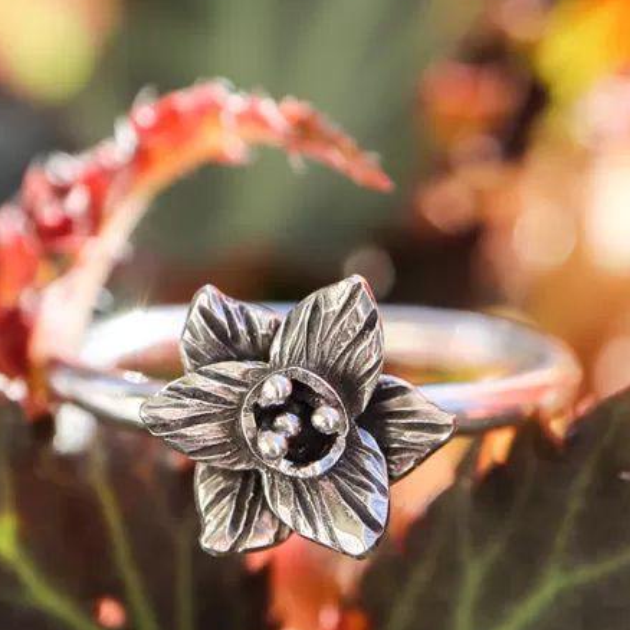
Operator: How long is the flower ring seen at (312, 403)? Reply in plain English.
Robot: About 0.7 in.
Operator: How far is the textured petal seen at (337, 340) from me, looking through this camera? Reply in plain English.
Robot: Roughly 3.4 in.
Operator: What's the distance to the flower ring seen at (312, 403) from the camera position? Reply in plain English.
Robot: Around 3.4 in.
